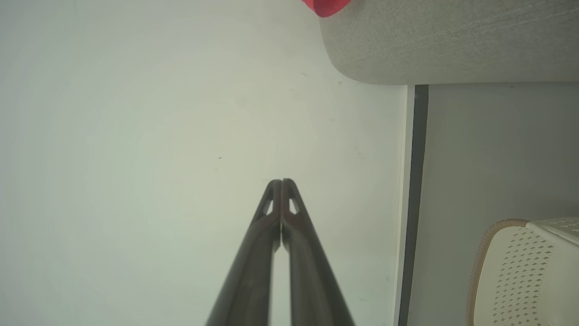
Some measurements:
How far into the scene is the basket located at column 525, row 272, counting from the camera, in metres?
0.369m

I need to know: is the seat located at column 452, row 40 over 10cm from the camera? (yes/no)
yes

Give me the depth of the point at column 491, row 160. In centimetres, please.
44.4cm

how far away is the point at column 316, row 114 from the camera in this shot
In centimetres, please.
56.8cm

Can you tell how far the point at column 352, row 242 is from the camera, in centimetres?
71.7cm

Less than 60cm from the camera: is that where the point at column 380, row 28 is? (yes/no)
yes

